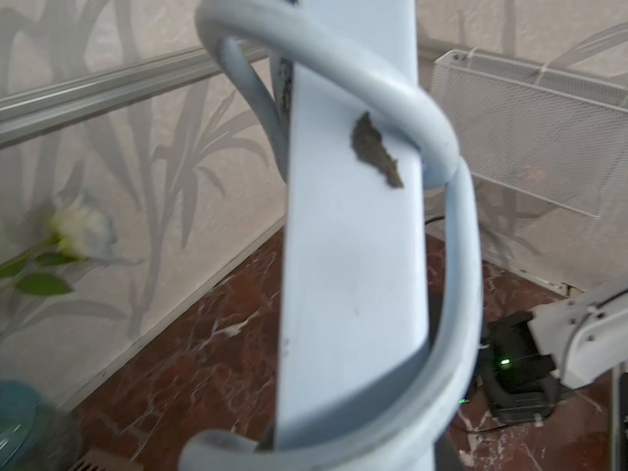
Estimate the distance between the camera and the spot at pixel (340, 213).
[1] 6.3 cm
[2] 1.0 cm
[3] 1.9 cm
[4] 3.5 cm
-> 1
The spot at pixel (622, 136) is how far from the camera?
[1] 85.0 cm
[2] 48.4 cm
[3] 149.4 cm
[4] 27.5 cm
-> 2
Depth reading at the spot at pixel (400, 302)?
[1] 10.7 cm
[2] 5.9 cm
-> 2
